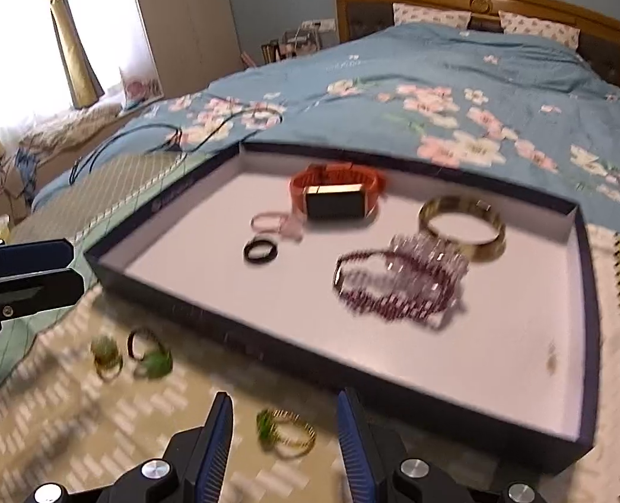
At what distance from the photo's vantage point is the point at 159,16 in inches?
76.51

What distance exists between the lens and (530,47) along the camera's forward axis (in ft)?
4.234

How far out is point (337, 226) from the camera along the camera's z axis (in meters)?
0.250

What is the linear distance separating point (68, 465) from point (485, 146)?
603 millimetres

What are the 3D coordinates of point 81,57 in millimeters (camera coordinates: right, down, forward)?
(-1454, -1387, 1835)

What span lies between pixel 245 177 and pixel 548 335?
275 millimetres

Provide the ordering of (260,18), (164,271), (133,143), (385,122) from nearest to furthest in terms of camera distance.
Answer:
1. (164,271)
2. (385,122)
3. (133,143)
4. (260,18)

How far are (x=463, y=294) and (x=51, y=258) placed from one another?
0.770 ft

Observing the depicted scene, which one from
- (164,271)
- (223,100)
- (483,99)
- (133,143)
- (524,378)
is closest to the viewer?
(524,378)

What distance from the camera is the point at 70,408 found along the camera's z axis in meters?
0.152

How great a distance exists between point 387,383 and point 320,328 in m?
0.064

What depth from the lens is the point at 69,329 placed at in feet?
0.659

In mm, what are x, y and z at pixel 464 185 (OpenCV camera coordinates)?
(113, -51, 249)

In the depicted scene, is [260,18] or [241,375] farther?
[260,18]

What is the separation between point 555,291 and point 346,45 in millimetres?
1707

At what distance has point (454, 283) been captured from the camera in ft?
0.577

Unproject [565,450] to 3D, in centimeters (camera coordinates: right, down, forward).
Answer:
(9.5, 6.6, 9.3)

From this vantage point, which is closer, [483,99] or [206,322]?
[206,322]

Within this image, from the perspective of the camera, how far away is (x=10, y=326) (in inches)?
8.15

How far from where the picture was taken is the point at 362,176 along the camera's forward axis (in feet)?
0.912

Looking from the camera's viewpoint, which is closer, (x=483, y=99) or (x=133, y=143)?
(x=483, y=99)

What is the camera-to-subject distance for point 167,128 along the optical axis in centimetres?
83.8

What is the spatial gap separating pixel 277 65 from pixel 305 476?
1.443 meters
